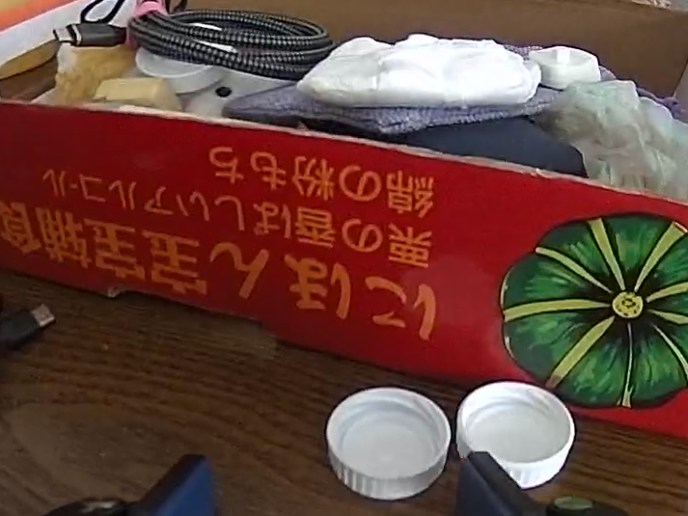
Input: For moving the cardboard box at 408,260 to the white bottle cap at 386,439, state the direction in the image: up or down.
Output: down
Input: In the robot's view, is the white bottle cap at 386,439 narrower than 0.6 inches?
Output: no
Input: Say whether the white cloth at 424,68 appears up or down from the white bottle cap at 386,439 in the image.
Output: up
